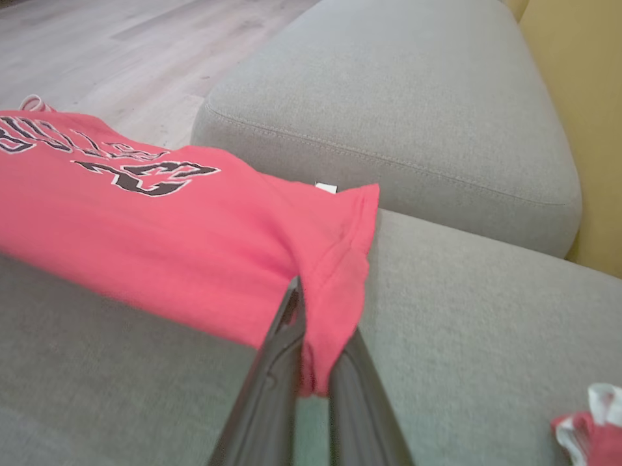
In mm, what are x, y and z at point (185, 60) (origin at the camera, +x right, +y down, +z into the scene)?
(-500, -687, 1320)

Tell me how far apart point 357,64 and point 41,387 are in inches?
20.78

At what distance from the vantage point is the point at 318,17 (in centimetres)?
68.1

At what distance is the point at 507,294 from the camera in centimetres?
23.4

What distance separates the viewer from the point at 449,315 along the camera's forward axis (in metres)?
0.209

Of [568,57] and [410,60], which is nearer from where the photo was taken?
[410,60]

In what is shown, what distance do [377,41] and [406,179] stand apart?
321mm

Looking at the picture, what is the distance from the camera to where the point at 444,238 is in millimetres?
280

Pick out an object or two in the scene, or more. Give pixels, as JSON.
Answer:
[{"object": "small white tag", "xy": [324, 187]}]

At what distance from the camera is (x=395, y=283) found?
0.733 feet

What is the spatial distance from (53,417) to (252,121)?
1.236ft

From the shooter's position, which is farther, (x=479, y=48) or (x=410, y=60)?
(x=479, y=48)

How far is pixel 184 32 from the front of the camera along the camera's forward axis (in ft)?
5.001

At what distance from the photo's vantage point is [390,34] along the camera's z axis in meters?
0.612

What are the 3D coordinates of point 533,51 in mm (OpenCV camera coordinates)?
(570, -466, 838)

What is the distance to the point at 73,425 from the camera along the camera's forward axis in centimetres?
13.6

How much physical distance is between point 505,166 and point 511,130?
77 millimetres

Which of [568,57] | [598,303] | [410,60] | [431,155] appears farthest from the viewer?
[568,57]
